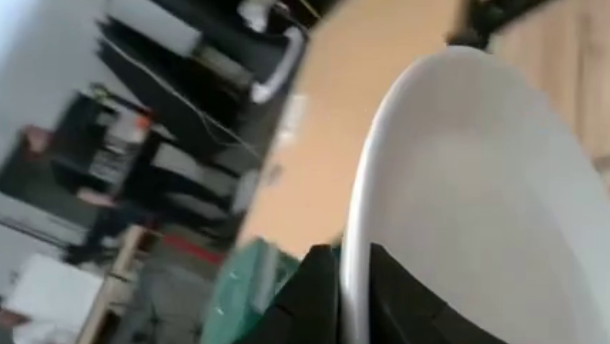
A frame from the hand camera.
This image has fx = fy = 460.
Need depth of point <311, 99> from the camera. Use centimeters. 135.9 cm
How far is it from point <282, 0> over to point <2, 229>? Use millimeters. 2593 mm
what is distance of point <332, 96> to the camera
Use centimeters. 122.2 cm
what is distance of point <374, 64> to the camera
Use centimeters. 108.6 cm
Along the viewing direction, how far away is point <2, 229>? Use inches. 129.2 in
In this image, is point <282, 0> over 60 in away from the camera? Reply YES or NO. YES
